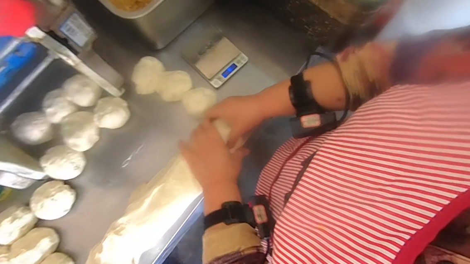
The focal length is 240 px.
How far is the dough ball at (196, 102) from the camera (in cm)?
50.7
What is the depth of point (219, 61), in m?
0.537
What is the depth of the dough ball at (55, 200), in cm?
46.8
